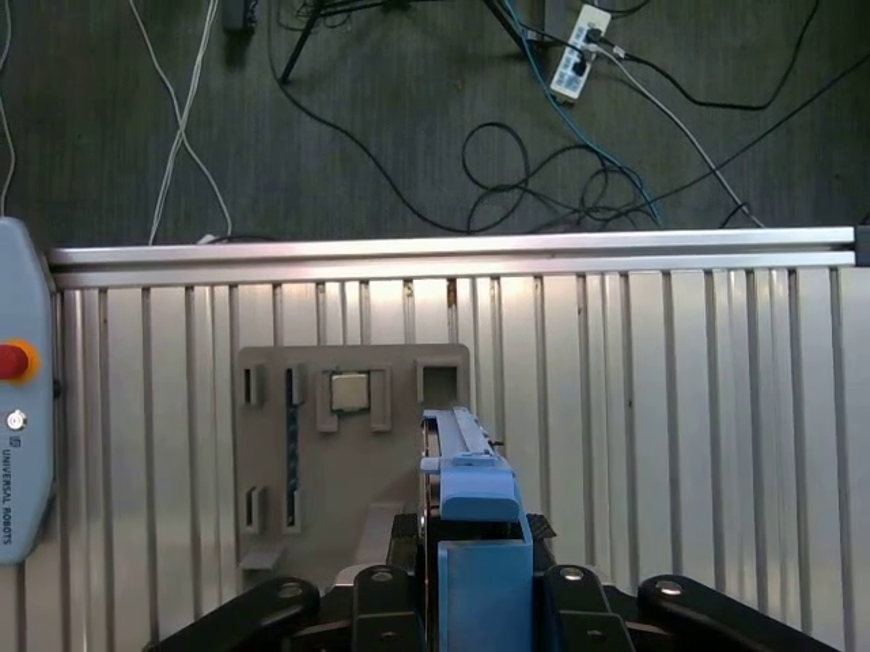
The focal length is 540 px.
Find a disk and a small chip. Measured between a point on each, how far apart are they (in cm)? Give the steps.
Disk: at (460, 436), depth ≈ 18.2 cm
Small chip: at (352, 393), depth ≈ 47.5 cm
Difference in the image plane ≈ 8.1 cm
Depth difference = 47.5 - 18.2 = 29.3 cm
Straight-line distance = √(difference in the image plane² + depth difference²) = √(8.1² + 29.3²) = 30.4 cm
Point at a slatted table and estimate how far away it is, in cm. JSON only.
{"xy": [679, 447], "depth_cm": 49.6}
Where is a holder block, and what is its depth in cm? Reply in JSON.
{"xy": [272, 447], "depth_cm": 48.1}
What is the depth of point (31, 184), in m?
1.334
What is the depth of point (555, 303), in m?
0.498
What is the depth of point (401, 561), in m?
0.125
